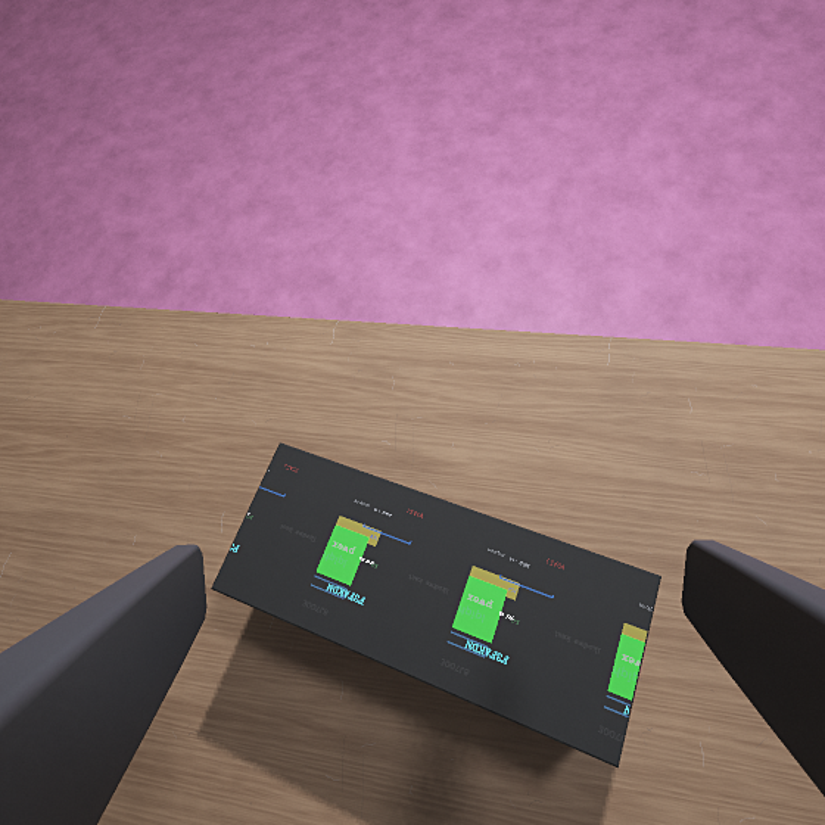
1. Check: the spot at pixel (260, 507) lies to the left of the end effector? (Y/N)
Y
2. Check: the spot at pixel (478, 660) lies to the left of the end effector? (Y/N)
N
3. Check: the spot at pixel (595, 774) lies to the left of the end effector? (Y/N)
N
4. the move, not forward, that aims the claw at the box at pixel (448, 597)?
Right 0.9 centimetres and down 5.7 centimetres
